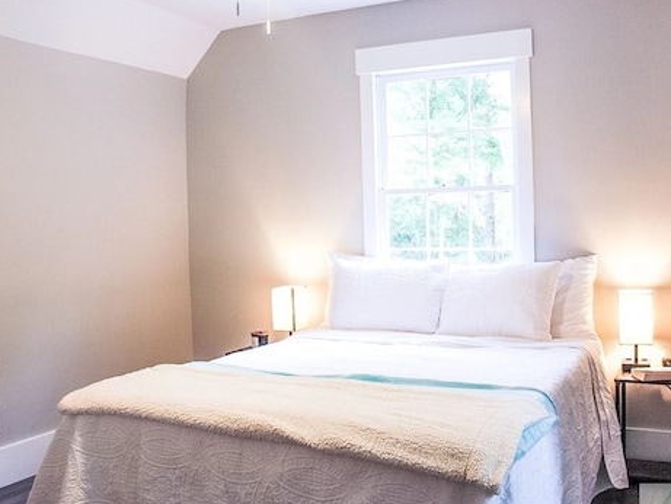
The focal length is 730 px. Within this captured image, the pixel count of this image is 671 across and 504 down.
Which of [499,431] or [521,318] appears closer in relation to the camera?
[499,431]

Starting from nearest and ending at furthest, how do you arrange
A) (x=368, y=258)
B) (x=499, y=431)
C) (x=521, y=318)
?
(x=499, y=431) → (x=521, y=318) → (x=368, y=258)

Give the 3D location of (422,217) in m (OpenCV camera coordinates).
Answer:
(0.50, -0.20, 4.23)

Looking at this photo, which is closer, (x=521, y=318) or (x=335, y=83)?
(x=521, y=318)

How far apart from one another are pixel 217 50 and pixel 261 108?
501mm

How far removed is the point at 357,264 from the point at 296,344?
73 centimetres

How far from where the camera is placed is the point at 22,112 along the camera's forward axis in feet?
12.0

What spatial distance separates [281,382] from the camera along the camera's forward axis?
8.80ft

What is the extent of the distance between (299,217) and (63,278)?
1416 millimetres

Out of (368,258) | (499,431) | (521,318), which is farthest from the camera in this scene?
(368,258)

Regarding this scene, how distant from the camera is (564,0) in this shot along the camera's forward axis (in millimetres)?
3765

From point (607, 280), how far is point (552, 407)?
144cm

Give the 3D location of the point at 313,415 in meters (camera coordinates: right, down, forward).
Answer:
(-0.07, 0.50, 2.27)

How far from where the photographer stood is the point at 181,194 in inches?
188

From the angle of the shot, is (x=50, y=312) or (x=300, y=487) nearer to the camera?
(x=300, y=487)

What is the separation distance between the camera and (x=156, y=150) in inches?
179

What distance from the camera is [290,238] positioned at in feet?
14.9

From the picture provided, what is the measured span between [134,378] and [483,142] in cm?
228

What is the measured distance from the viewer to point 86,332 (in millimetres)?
4035

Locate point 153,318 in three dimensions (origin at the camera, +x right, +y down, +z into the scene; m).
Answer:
(-1.13, 0.41, 4.54)

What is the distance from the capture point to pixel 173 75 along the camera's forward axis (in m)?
4.64

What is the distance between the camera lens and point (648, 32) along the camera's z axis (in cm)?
360

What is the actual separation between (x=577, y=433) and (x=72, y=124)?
294cm
